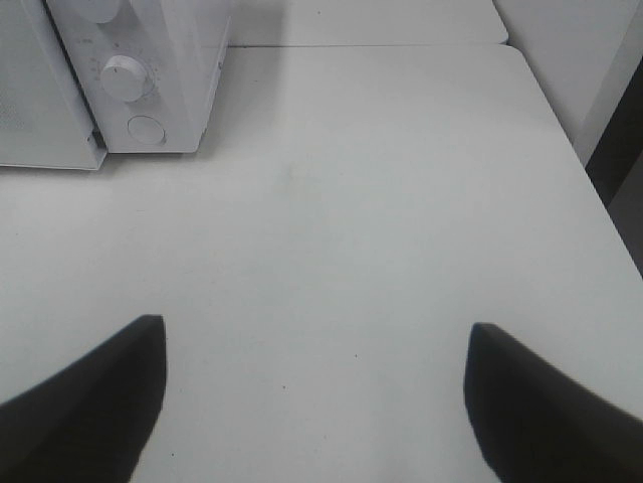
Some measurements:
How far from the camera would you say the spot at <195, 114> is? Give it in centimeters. 51.2 cm
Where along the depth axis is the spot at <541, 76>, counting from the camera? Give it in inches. 25.1 in
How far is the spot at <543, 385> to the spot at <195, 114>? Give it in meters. 0.474 m
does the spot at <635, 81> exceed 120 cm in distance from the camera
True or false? False
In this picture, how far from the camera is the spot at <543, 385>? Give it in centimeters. 9.1 cm
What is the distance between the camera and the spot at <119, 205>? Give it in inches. 19.6 in
